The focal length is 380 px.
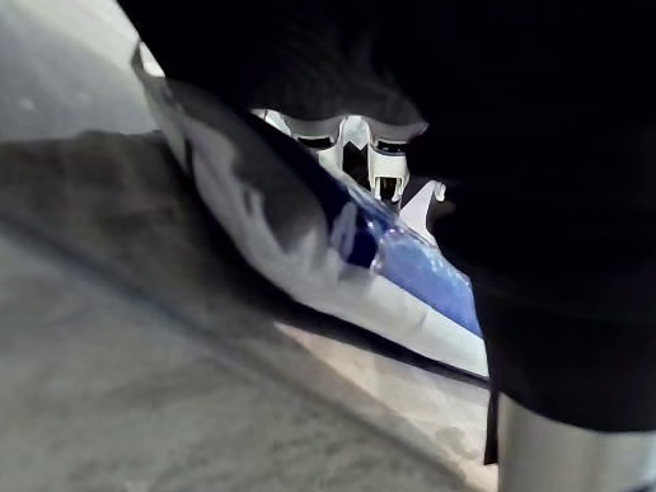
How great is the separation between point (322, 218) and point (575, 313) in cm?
5.7

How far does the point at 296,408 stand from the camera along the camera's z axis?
0.300 ft

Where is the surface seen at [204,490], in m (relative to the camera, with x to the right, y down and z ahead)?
(-0.024, 0.048, 0.075)

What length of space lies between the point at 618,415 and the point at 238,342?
0.09 meters

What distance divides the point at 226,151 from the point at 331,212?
0.03 metres

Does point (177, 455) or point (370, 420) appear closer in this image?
point (177, 455)

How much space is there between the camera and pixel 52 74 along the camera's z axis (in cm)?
10.4

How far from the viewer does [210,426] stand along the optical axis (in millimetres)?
81

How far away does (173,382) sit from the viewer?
0.08m

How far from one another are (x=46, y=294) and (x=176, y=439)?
0.118ft

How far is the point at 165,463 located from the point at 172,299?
34mm

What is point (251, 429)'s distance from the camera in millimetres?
85

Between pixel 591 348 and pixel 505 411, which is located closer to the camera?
pixel 591 348

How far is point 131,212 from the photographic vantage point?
9.6 centimetres

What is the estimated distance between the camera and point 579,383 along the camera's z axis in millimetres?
74

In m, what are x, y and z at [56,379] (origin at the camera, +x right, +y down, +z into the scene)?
(-0.044, 0.022, 0.066)

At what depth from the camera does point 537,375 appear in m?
0.08

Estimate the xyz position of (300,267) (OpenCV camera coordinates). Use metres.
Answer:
(-0.007, 0.006, 0.099)

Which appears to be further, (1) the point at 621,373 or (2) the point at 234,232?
(2) the point at 234,232

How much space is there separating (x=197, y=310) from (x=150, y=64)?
0.172ft

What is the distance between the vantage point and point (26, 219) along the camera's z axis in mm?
83
